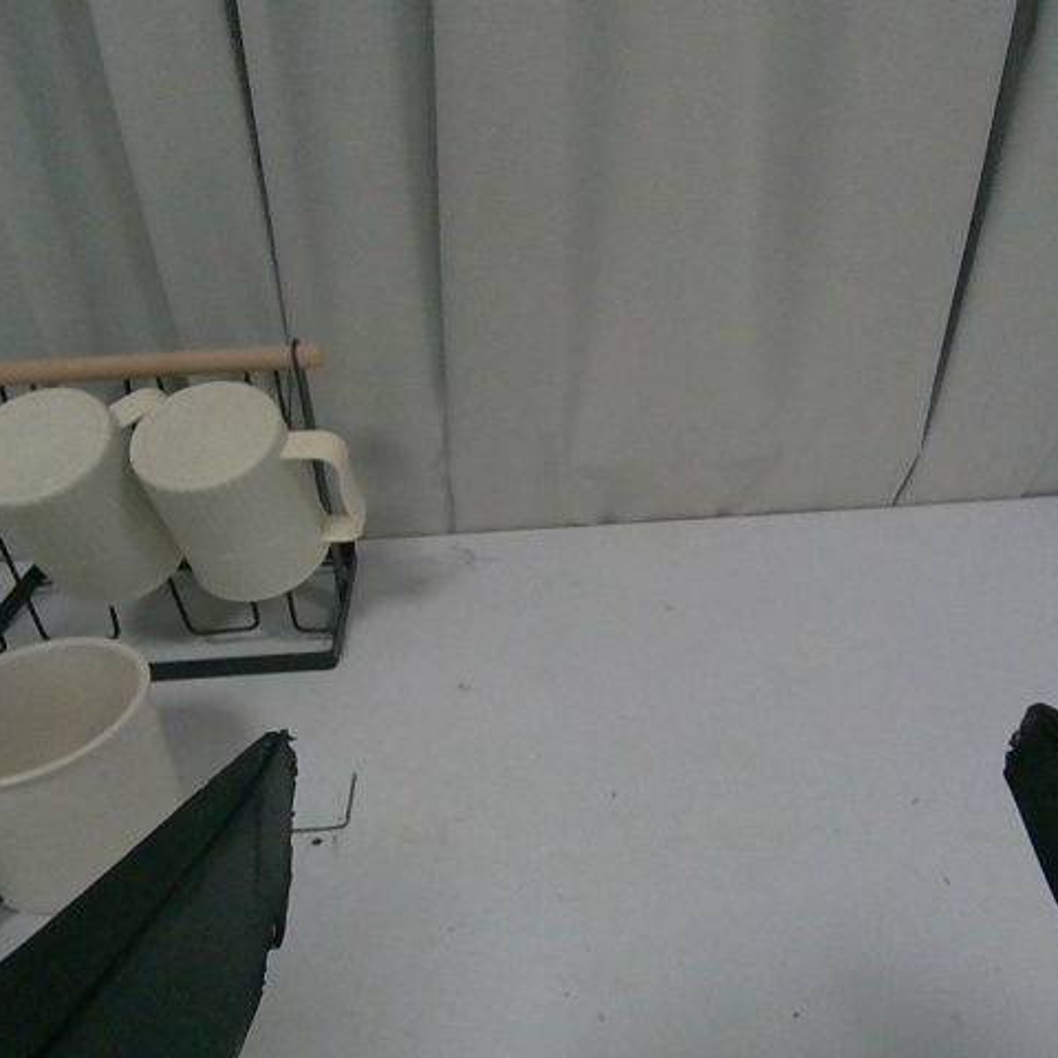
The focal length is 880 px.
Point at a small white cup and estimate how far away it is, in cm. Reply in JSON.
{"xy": [42, 463], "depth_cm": 40.9}
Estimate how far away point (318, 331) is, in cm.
53.8
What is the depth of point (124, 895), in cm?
7.3
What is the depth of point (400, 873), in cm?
39.5
